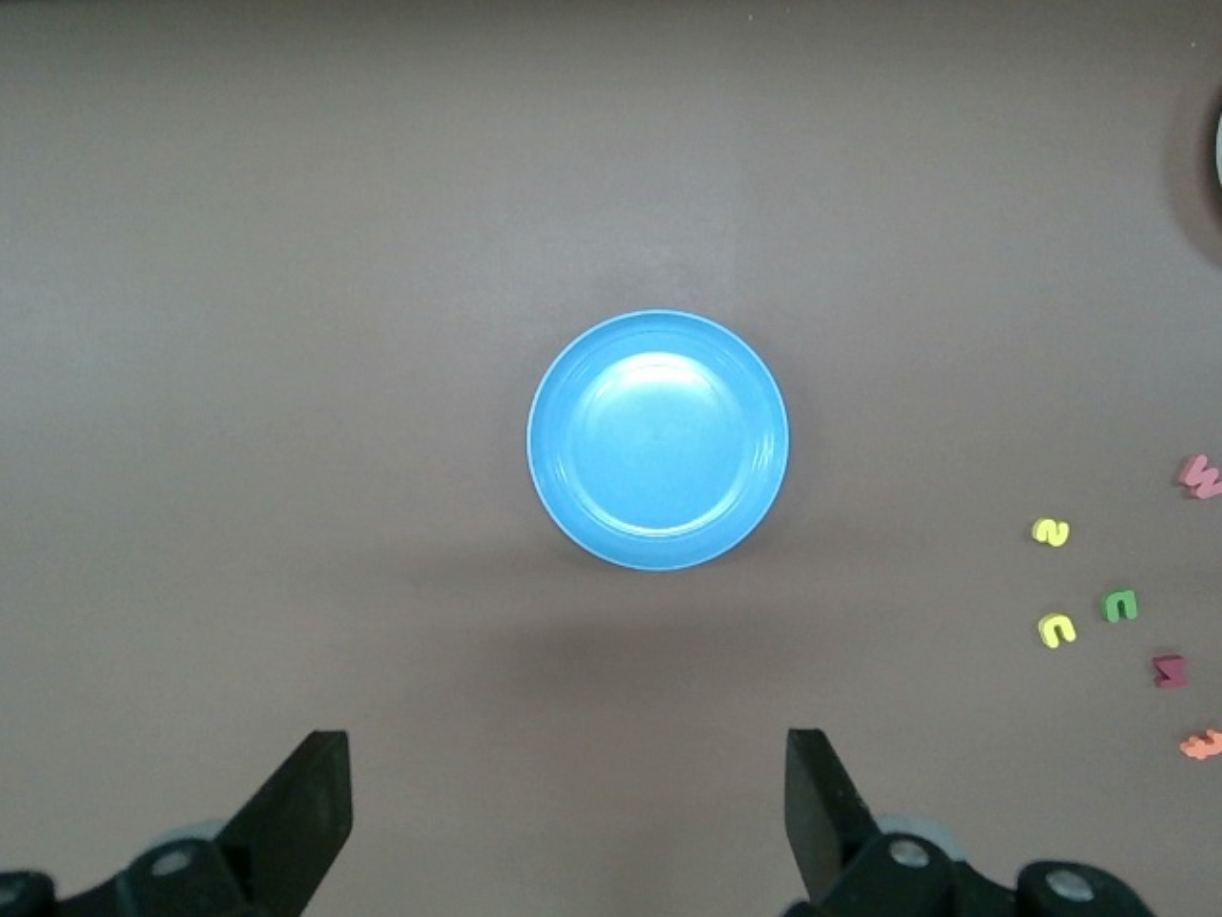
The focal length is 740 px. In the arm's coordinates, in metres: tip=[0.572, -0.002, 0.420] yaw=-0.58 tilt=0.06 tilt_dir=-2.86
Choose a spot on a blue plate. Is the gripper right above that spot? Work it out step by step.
Blue plate: at (659, 428)
Spot straight below the gripper: (623, 476)
Gap right in the picture ≈ 0.029 m
Gap up in the picture ≈ 0.037 m
Picture right, in the arm's axes = (cos(yaw), sin(yaw)) = (cos(-0.58), sin(-0.58)) = (0.836, -0.548)
Picture up, in the arm's axes = (-sin(yaw), cos(yaw)) = (0.548, 0.836)
Move = gap right × picture right + gap up × picture up = 0.029 × (0.836, -0.548) + 0.037 × (0.548, 0.836) = (0.045, 0.015) m
Goal = tip + move = (0.572, -0.002) + (0.045, 0.015) = (0.617, 0.013) m
Distance to move = √(0.045² + 0.015²) = 0.047 m
Lined up (within 0.02 m)? 0.047 ≥ 0.02, so no
